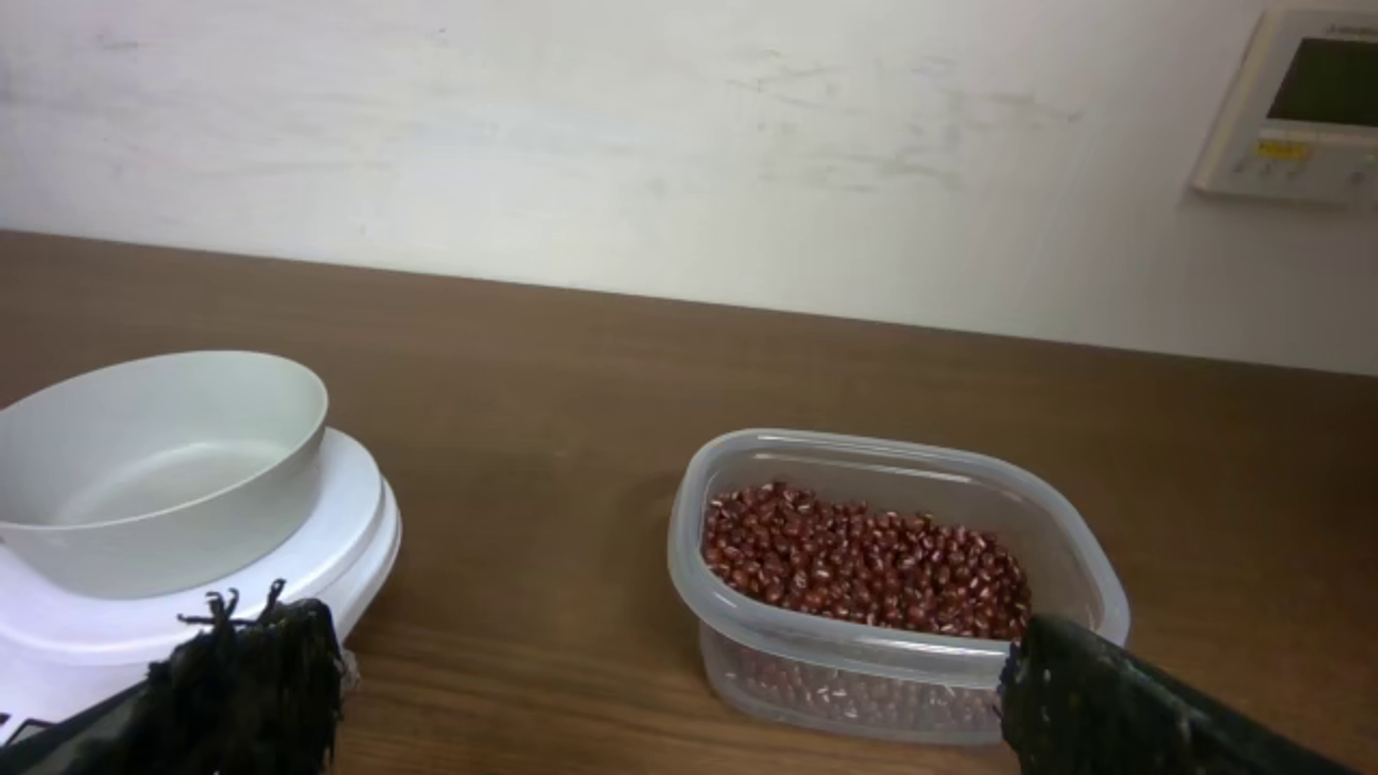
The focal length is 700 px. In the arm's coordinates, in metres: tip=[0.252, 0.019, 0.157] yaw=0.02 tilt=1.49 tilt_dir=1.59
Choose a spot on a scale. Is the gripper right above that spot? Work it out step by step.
Scale: pixel (82, 644)
Spot straight below the gripper: below the picture
Error right in the picture ≈ -0.200 m
Error up in the picture ≈ 0.097 m
Picture right, in the arm's axes = (cos(yaw), sin(yaw)) = (cos(0.02), sin(0.02)) = (1.000, 0.020)
Picture up, in the arm's axes = (-sin(yaw), cos(yaw)) = (-0.020, 1.000)
Move = error right × picture right + error up × picture up = -0.200 × (1.000, 0.020) + 0.097 × (-0.020, 1.000) = (-0.202, 0.093) m
Goal = tip + move = (0.252, 0.019) + (-0.202, 0.093) = (0.050, 0.112) m
Distance to move = √((-0.202)² + 0.093²) = 0.222 m
Lined up (within 0.02 m)? 0.222 ≥ 0.02, so no
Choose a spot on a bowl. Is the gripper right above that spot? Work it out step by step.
Bowl: pixel (160, 470)
Spot straight below the gripper: below the picture
Error right in the picture ≈ -0.227 m
Error up in the picture ≈ 0.184 m
Picture right, in the arm's axes = (cos(yaw), sin(yaw)) = (cos(0.02), sin(0.02)) = (1.000, 0.020)
Picture up, in the arm's axes = (-sin(yaw), cos(yaw)) = (-0.020, 1.000)
Move = error right × picture right + error up × picture up = -0.227 × (1.000, 0.020) + 0.184 × (-0.020, 1.000) = (-0.231, 0.179) m
Goal = tip + move = (0.252, 0.019) + (-0.231, 0.179) = (0.021, 0.198) m
Distance to move = √((-0.231)² + 0.179²) = 0.292 m
Lined up (within 0.02 m)? 0.292 ≥ 0.02, so no
